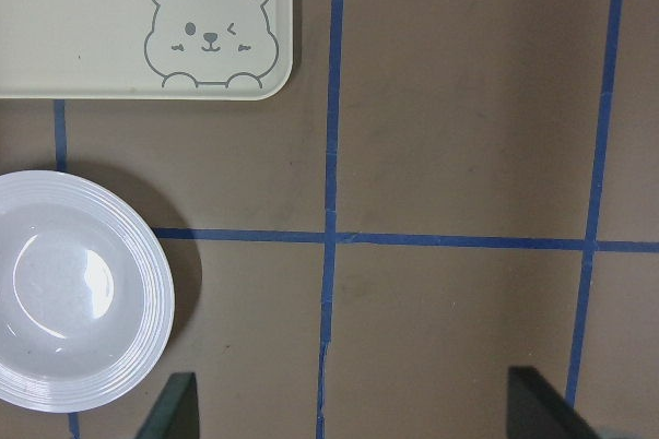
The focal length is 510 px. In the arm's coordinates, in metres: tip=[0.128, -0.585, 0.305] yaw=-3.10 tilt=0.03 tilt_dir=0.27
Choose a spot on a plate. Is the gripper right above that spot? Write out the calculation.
Plate: pixel (67, 284)
Where the gripper would land: (334, 227)
Offset right in the image ~ -0.250 m
Offset up in the image ~ -0.051 m
Image right, in the arm's axes = (cos(yaw), sin(yaw)) = (cos(-3.10), sin(-3.10)) = (-0.999, -0.042)
Image up, in the arm's axes = (-sin(yaw), cos(yaw)) = (0.042, -0.999)
Move = offset right * image right + offset up * image up = -0.250 * (-0.999, -0.042) + (-0.051) * (0.042, -0.999) = (0.248, 0.061) m
Goal = tip + move = (0.128, -0.585) + (0.248, 0.061) = (0.376, -0.524) m
Length of the move = sqrt(0.248**2 + 0.061**2) = 0.255 m
Lined up (within 0.02 m)? 0.255 >= 0.02, so no
